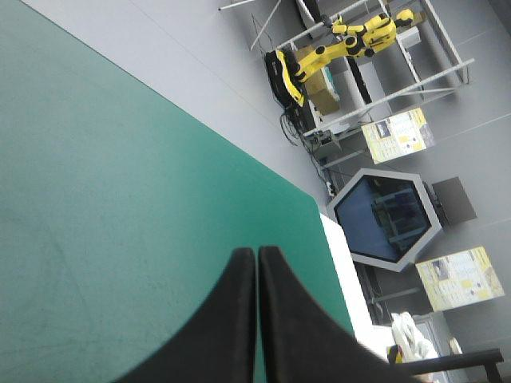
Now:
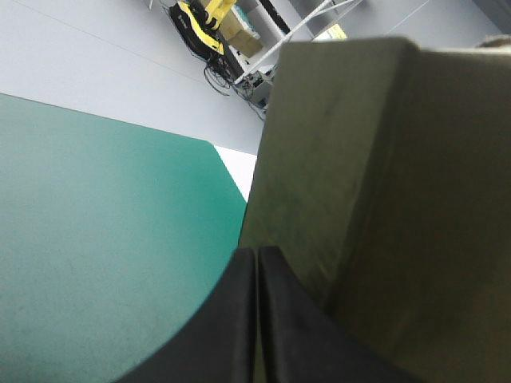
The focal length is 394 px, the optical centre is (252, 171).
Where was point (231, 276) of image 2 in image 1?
on the gripper
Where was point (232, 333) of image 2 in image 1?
on the gripper
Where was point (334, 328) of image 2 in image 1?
on the gripper
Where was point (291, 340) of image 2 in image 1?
on the gripper
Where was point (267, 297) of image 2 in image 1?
on the gripper
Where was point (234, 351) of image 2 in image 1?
on the gripper
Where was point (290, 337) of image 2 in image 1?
on the gripper
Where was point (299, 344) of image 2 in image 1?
on the gripper
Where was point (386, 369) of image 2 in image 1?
on the gripper
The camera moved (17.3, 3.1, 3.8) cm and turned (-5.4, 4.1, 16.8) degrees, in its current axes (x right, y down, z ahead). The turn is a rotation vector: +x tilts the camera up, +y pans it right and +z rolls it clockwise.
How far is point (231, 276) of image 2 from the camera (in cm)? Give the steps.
Match in image 1: it moves with the camera, so can't triangulate
Depth by eye ≈ 9.6 cm
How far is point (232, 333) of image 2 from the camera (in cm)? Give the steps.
Match in image 1: it moves with the camera, so can't triangulate
Depth by eye ≈ 7.3 cm
